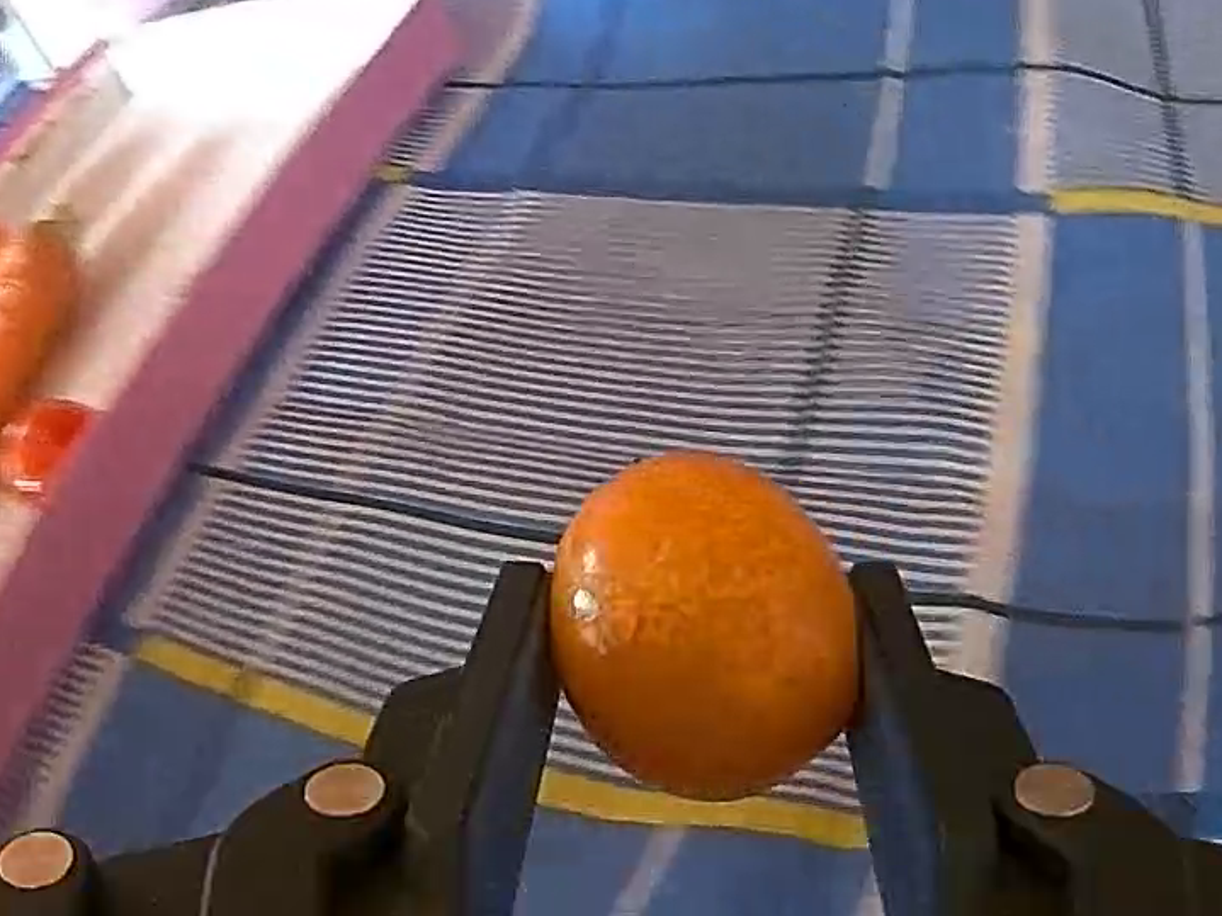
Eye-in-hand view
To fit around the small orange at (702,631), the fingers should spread 3.1 centimetres.
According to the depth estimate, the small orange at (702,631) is 9.8 centimetres from the camera.
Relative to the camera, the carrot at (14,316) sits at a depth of 26.1 centimetres.
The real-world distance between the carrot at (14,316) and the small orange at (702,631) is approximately 25.9 centimetres.
